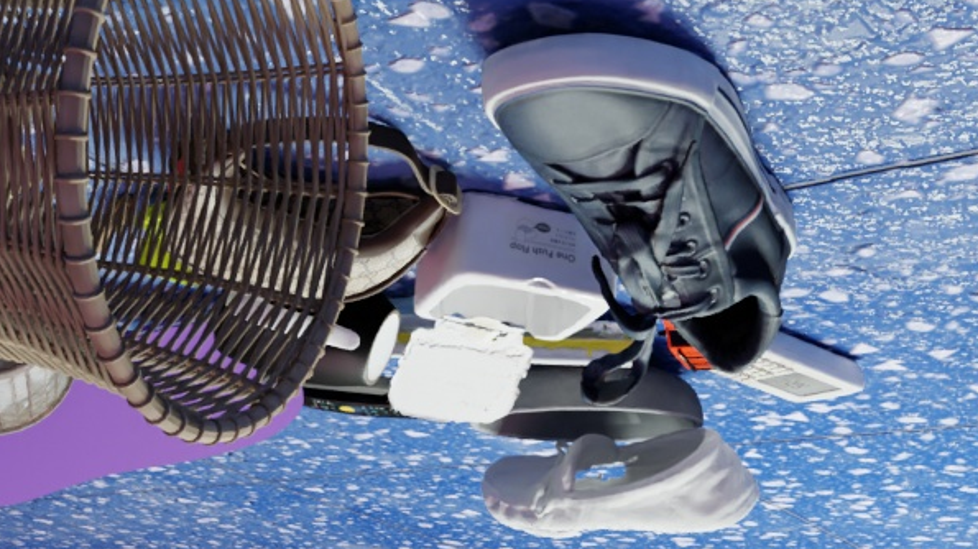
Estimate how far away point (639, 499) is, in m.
1.140
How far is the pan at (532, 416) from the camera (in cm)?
113.4
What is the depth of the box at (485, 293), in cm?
95.0
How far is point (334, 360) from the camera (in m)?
0.902
